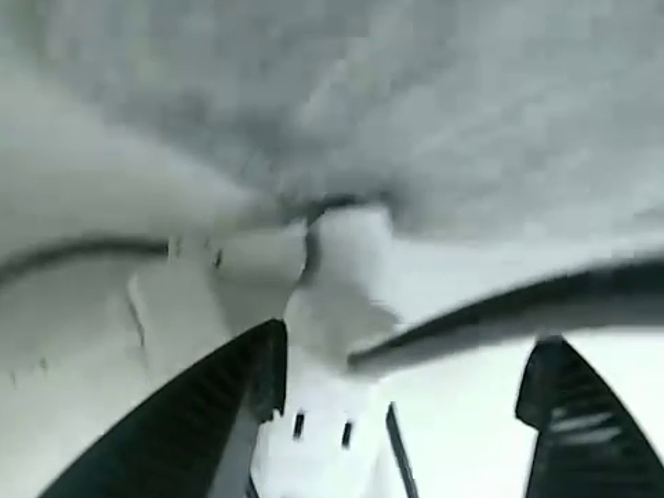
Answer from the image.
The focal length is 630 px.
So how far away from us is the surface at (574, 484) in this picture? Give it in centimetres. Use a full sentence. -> From where the picture was taken, the surface at (574, 484) is about 8.8 centimeters away.
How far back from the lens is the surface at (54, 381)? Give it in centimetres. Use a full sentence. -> The distance between the lens and the surface at (54, 381) is 17.7 centimeters.
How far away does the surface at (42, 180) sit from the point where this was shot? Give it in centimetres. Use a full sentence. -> As far as I can tell, the surface at (42, 180) is 19.2 centimeters from the camera.
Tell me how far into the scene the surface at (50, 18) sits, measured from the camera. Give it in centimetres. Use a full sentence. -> The surface at (50, 18) has a depth from the camera of 21.0 centimeters.
